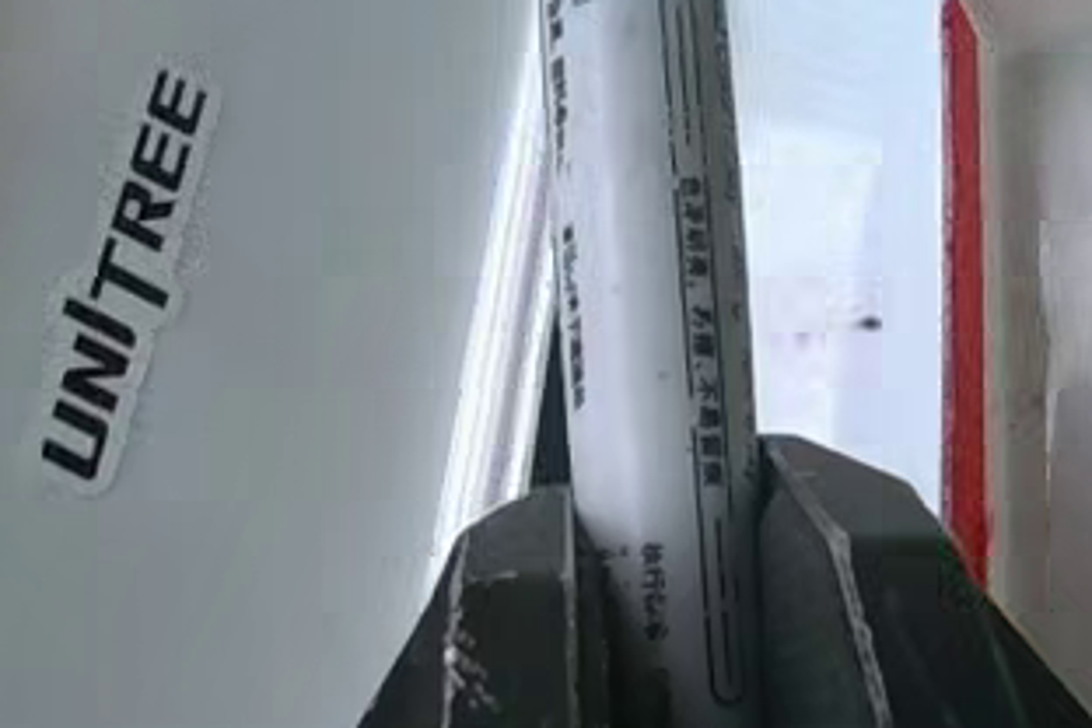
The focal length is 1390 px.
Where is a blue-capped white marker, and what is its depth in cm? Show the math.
Pixel: (642, 306)
Edges: (567, 449), (759, 435)
Apparent size = √((759 − 567)² + (449 − 435)²) = 193 px
True size ≈ 1.3 cm
Distance from the camera = focal length × true size ÷ apparent size = 1390 × 1.3 ÷ 193 = 9.4 cm
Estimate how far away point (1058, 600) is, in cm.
15.4
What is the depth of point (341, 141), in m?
0.18
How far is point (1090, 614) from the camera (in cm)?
15.3
